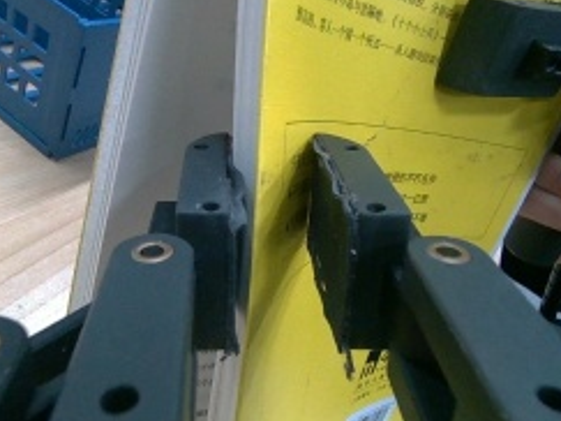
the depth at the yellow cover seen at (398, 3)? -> Close to 4.4 inches.
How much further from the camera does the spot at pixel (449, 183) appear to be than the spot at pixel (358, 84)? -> Close to 2.3 inches.
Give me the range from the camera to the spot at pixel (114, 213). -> Roughly 4.8 inches.
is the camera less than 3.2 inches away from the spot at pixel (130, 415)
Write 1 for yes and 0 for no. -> 1
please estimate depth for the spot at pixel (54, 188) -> About 10.8 inches from the camera.
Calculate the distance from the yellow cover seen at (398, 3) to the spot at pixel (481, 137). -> The distance is about 2.9 inches.
